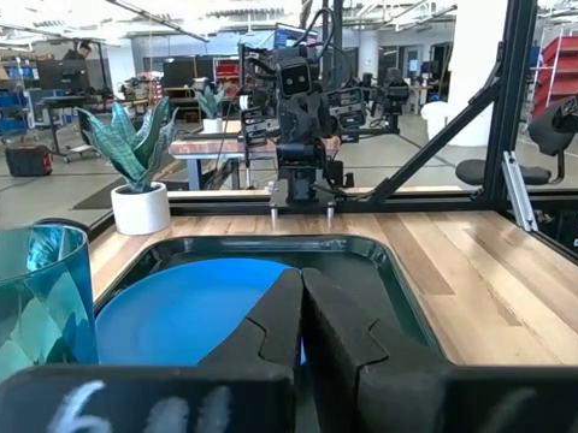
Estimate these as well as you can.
Which one is closer up, the spot at pixel (206, 100) or the spot at pixel (337, 244)? Reply in plain English.
The closer one is the spot at pixel (337, 244).

Which one is closer up, the spot at pixel (331, 119) or the spot at pixel (189, 60)? Reply in plain English.
The closer one is the spot at pixel (331, 119).

Which one is closer up, the spot at pixel (328, 327) or the spot at pixel (17, 176)? Reply in plain English.
The closer one is the spot at pixel (328, 327).

Depth to the spot at pixel (121, 46), please. Reply in plain English.
Estimated at 4.75 metres.

Distance of the spot at pixel (328, 327) relative to the spot at pixel (331, 119)? Reply in plain English.
They're about 0.56 metres apart.

how far away is the spot at pixel (121, 46) from the spot at pixel (206, 100)
Reply in plain English.
I'd say 3.37 metres.

